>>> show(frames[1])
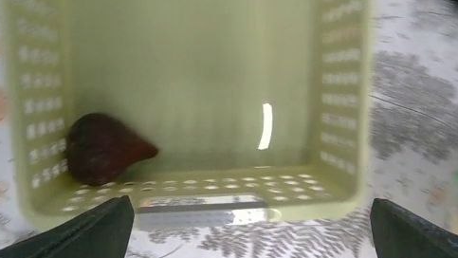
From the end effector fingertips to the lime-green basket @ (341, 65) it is 0.171 meters.
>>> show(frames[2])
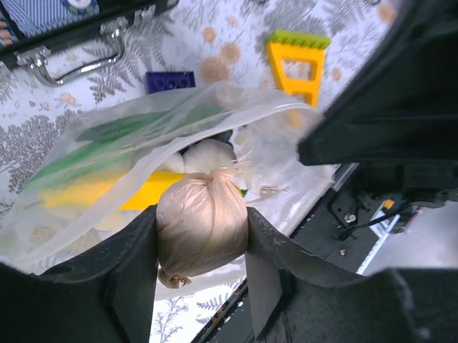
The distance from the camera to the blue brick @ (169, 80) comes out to 0.392 meters.
